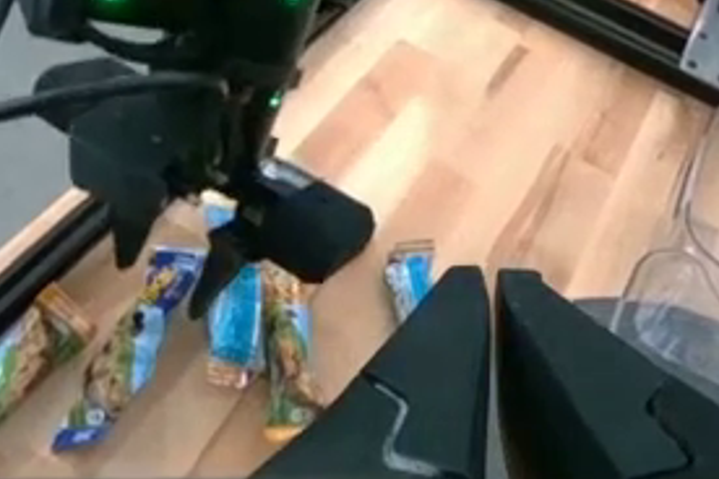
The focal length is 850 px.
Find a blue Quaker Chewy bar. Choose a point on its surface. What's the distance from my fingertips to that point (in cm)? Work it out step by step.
Where the fingertips would meet: pixel (492, 303), depth ≈ 11.0 cm
Blue Quaker Chewy bar: pixel (126, 360), depth ≈ 45.9 cm
Ahead = object depth − fingertip depth = 45.9 − 11.0 = 34.9 cm
Right of the fingertips ≈ -16.7 cm
Down from the fingertips ≈ 9.2 cm
Total distance = √(ahead² + right² + down²) = √(34.9² + (-16.7)² + 9.2²) = 39.8 cm
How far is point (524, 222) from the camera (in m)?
0.625
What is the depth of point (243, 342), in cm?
48.1
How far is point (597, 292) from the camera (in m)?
0.594
